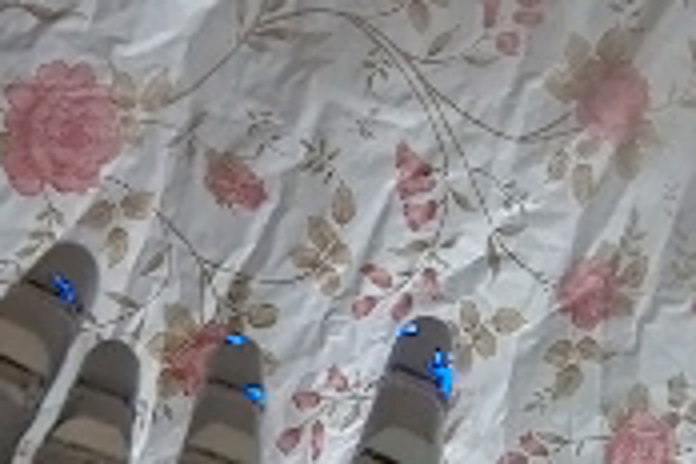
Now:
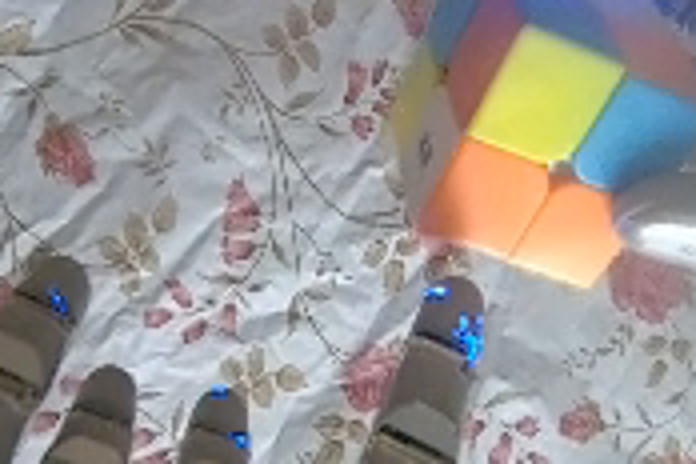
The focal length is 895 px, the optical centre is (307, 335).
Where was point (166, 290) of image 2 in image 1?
[364, 277]
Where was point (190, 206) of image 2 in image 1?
[363, 188]
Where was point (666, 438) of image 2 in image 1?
out of view
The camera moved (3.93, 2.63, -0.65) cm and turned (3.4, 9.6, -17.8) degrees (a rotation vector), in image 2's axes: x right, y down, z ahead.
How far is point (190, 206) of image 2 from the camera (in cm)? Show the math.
Same point in image 1: (363, 188)
Lens distortion: small, but non-square pixels can throw off triangulation
Depth: about 62.1 cm
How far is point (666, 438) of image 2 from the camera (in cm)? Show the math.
Same point in image 1: out of view, so can't triangulate
Depth: about 74.9 cm
